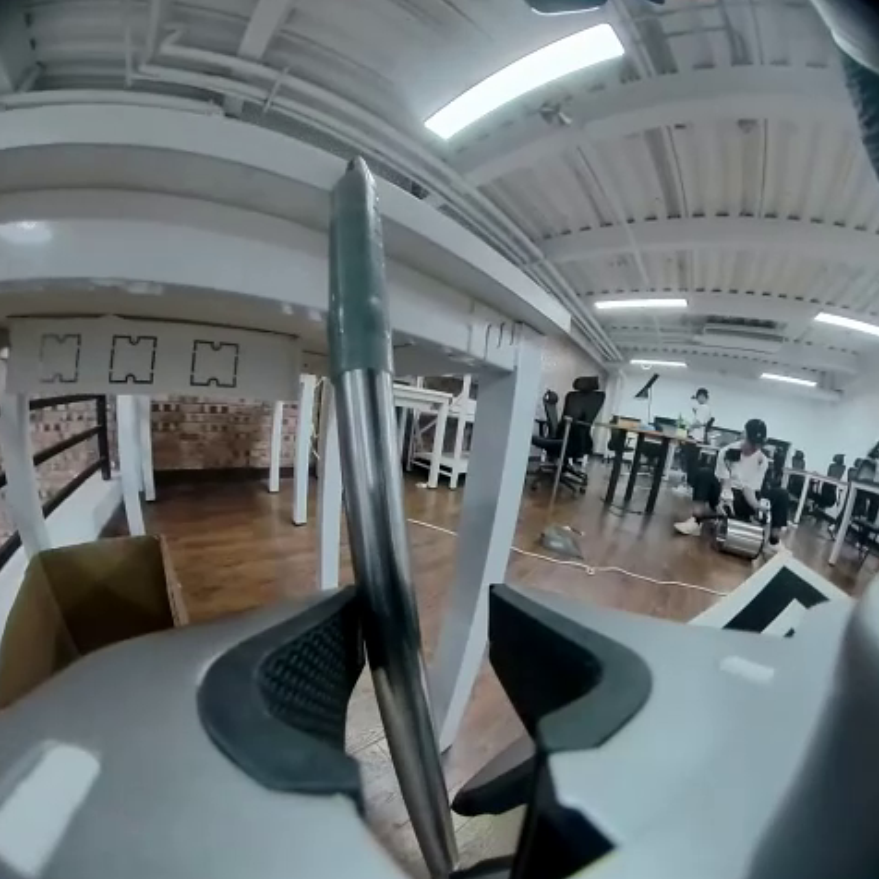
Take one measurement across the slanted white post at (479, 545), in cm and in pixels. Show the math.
Actual span ≈ 6.5 cm
Endpoints: (456, 541), (508, 551)
Span in the image = sqrt((508 - 456)^2 + (551 - 541)^2) = 53 px
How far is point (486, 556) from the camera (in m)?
0.30
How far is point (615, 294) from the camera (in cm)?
334.3
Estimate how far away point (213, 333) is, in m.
0.36
